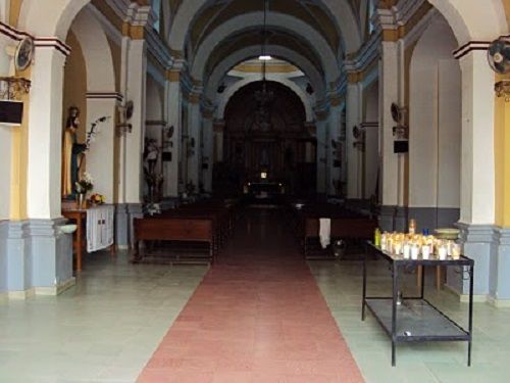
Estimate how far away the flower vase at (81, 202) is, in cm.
878.9
